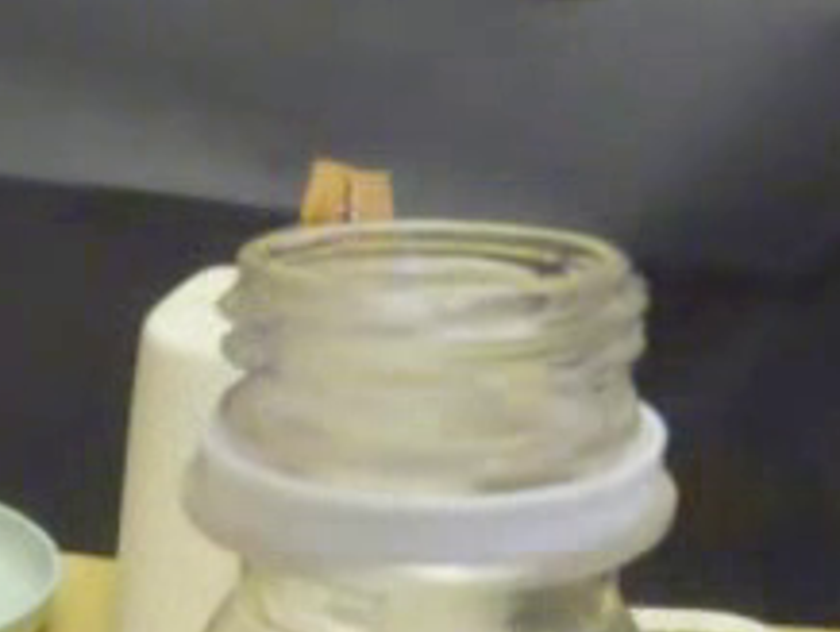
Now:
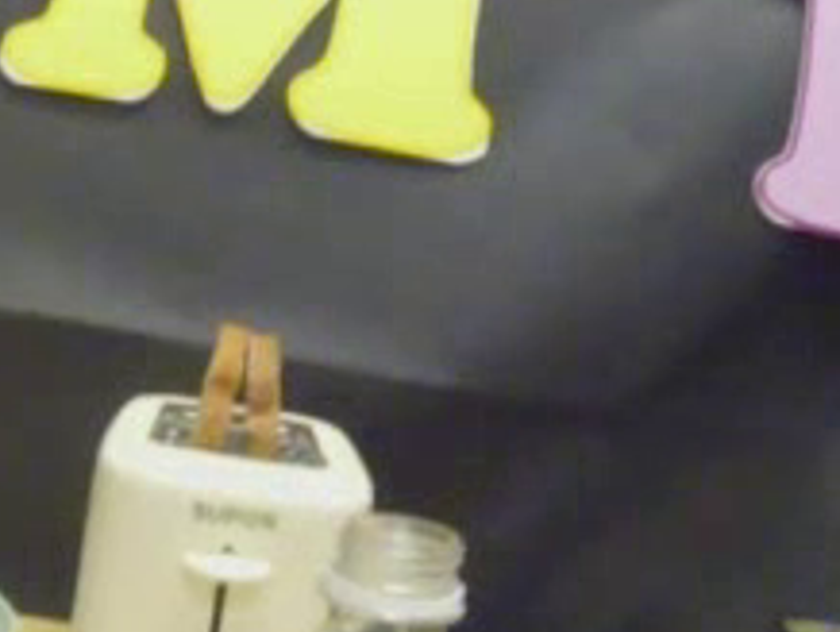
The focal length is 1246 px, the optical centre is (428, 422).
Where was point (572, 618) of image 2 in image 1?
[764, 532]
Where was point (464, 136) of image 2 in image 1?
out of view
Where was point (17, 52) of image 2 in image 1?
out of view
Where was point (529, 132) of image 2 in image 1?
out of view
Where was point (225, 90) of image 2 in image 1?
out of view
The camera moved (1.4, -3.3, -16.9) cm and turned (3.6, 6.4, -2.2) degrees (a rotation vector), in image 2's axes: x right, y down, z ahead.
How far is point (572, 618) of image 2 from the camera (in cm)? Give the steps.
In image 1: (764, 532)
Lens distortion: too large to triangulate
Depth ≈ 93.5 cm
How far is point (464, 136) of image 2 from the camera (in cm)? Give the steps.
In image 1: out of view, so can't triangulate
Depth ≈ 87.7 cm
